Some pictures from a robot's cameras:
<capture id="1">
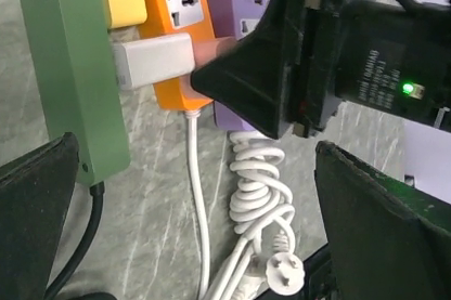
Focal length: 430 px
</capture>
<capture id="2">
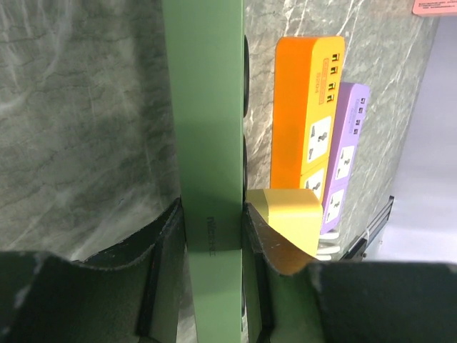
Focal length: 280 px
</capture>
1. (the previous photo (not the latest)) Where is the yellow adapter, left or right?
left
